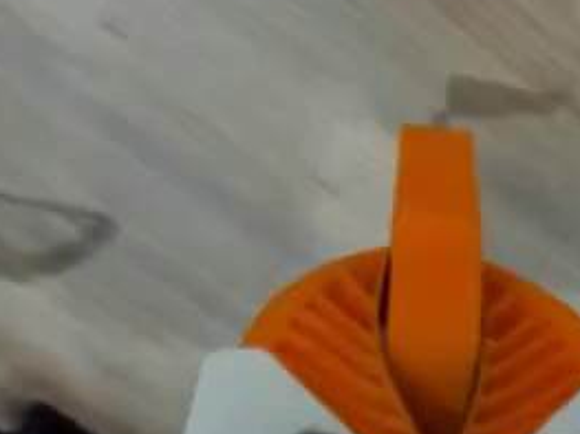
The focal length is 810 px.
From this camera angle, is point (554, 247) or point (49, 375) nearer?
point (554, 247)

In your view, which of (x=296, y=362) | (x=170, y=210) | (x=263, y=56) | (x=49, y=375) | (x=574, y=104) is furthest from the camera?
(x=49, y=375)

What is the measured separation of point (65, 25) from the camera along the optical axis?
28.9 cm

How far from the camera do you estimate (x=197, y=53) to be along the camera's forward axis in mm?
278

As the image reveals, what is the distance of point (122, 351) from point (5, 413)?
92 millimetres

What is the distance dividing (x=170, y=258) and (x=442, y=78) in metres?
0.137

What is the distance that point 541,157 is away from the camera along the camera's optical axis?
0.255 m

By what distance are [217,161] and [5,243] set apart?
0.113m

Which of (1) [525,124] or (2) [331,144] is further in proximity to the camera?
(2) [331,144]

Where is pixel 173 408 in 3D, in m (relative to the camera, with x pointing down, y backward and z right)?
(0.088, -0.380, -0.052)

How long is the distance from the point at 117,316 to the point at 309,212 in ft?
0.363

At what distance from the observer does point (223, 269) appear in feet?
1.069

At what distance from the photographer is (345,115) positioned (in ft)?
0.889

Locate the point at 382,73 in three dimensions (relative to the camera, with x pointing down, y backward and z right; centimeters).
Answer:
(-4.6, -25.9, 3.0)

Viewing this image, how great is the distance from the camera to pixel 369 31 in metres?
0.252

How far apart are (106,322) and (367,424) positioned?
238mm

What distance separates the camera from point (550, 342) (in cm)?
15.7

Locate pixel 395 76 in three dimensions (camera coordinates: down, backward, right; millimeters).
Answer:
(-45, -257, 34)

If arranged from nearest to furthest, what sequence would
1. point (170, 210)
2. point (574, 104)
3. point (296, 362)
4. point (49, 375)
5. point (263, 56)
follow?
point (296, 362) < point (574, 104) < point (263, 56) < point (170, 210) < point (49, 375)

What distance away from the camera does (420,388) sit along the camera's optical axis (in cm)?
16.0

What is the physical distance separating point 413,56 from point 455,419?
131mm

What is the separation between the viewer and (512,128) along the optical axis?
25.3 centimetres

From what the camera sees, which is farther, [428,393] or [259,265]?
[259,265]
